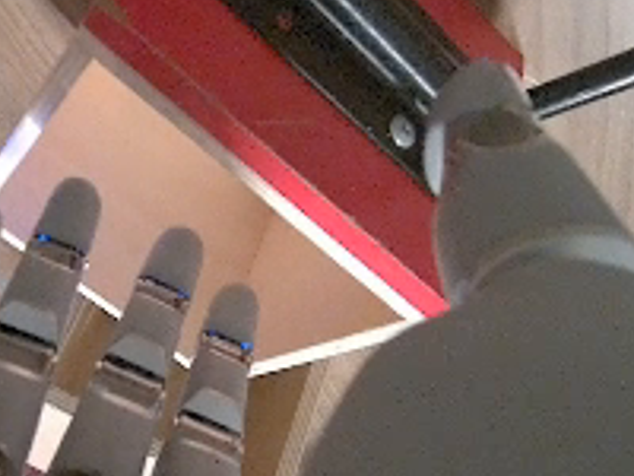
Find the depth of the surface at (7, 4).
27.3 cm
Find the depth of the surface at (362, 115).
18.2 cm
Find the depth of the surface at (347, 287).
22.3 cm
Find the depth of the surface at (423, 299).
18.8 cm
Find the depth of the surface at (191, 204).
27.8 cm
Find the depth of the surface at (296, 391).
36.8 cm
